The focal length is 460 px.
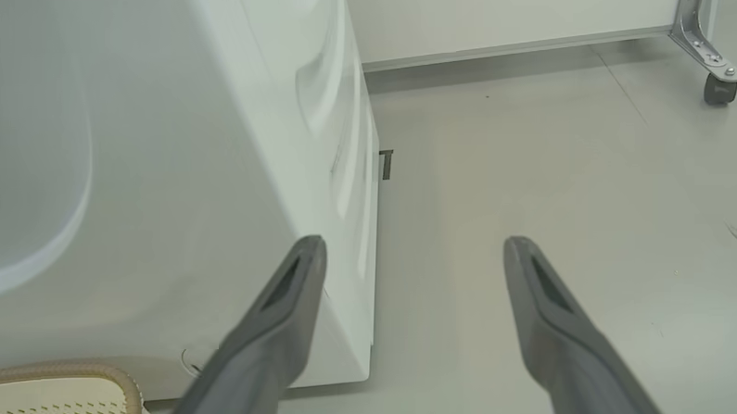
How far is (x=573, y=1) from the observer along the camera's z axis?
78.4 centimetres

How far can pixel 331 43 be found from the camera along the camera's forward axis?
0.529 m

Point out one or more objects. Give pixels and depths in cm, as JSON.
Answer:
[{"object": "castor", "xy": [717, 87], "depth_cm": 70.9}]

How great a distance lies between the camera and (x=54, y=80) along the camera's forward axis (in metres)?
0.264

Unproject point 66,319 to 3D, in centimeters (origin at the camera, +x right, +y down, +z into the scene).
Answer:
(-24.9, 9.3, 38.3)

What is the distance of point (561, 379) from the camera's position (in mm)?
79

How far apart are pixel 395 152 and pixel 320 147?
1.341 feet

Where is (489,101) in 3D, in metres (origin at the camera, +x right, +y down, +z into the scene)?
(0.229, -0.201, 0.870)

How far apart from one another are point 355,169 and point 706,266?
1.422 feet

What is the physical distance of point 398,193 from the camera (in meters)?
0.720

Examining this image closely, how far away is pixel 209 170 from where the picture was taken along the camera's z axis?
0.929 feet

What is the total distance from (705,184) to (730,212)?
6.0cm

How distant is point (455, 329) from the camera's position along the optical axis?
514 millimetres

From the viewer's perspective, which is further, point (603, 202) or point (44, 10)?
point (603, 202)

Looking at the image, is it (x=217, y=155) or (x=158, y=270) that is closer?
(x=217, y=155)

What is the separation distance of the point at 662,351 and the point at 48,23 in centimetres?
56.2

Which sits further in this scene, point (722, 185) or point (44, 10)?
point (722, 185)

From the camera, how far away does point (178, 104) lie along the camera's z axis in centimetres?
25.5
